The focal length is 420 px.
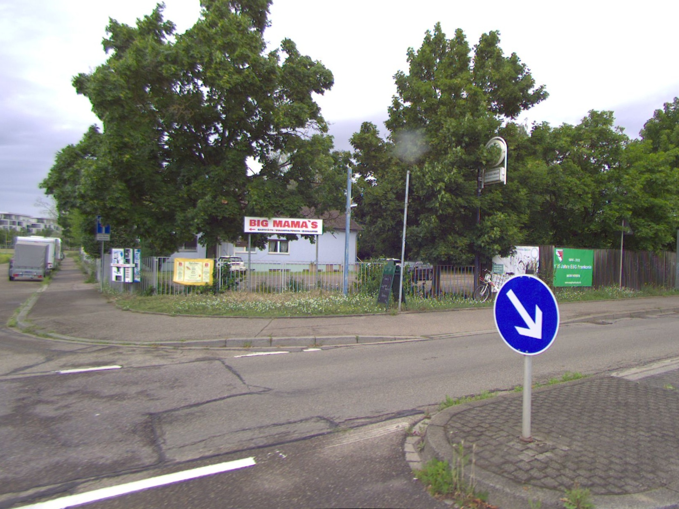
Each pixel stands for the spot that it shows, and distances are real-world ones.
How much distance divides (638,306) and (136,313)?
47.0ft

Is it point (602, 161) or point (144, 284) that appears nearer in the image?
point (144, 284)

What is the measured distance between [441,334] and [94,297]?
10.5 m

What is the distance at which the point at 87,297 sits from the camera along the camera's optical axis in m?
12.9

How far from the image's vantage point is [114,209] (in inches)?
500

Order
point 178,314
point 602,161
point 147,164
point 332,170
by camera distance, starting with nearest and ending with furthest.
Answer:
point 178,314, point 147,164, point 332,170, point 602,161

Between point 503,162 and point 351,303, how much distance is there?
22.5 feet

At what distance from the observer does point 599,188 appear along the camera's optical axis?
1811 centimetres

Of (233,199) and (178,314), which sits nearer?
(178,314)

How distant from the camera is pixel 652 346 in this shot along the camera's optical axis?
23.2 ft

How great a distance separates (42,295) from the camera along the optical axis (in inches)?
529

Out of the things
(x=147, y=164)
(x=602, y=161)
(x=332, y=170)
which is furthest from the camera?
(x=602, y=161)

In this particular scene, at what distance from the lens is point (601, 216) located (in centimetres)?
1690

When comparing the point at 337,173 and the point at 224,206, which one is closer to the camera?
the point at 224,206

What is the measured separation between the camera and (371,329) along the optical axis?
814 centimetres

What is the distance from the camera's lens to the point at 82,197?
1273cm

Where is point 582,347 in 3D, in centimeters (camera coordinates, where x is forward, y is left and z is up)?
(706, -426, -156)

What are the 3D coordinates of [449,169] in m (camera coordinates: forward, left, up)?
(12.65, -3.39, 2.51)

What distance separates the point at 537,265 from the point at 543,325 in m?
14.4

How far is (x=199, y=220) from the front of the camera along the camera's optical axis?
12964 millimetres

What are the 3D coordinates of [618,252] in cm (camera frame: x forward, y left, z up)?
(1705, -1185, 9)

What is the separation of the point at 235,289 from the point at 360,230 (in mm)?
41426

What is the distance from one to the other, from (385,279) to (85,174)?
348 inches
